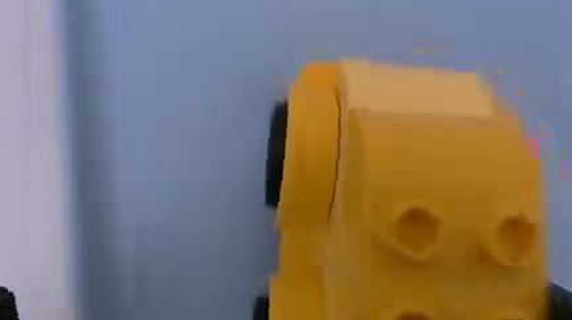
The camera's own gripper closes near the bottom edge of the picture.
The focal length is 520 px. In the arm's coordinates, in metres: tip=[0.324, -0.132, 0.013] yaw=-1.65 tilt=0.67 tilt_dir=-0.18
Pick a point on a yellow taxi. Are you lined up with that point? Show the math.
Yellow taxi: at (423, 303)
Where the gripper would land if it went straight down: (255, 286)
Error right in the picture ~ 0.022 m
Error up in the picture ~ 0.004 m
Picture right, in the arm's axes = (cos(yaw), sin(yaw)) = (cos(-1.65), sin(-1.65)) = (-0.079, -0.997)
Picture up, in the arm's axes = (-sin(yaw), cos(yaw)) = (0.997, -0.079)
Move = error right * picture right + error up * picture up = 0.022 * (-0.079, -0.997) + 0.004 * (0.997, -0.079) = (0.002, -0.022) m
New position = tip + move = (0.324, -0.132) + (0.002, -0.022) = (0.326, -0.154) m
Length of the move = sqrt(0.002**2 + (-0.022)**2) = 0.022 m
Lined up (within 0.02 m)? 0.022 >= 0.02, so no
